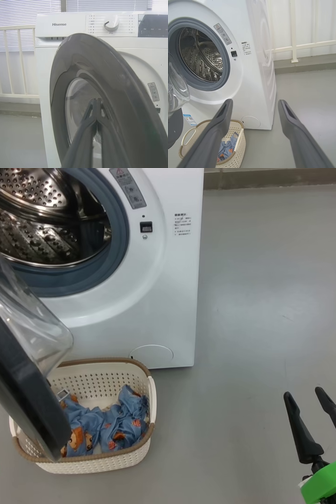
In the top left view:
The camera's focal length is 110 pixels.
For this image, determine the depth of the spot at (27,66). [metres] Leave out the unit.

1.328

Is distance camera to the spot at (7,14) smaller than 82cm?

Nope.

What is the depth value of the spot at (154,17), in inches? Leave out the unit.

14.4

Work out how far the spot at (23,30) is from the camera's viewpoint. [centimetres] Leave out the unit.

121.0

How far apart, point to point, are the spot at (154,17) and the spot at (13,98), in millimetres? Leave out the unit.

1699

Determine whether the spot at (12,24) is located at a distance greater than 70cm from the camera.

Yep.

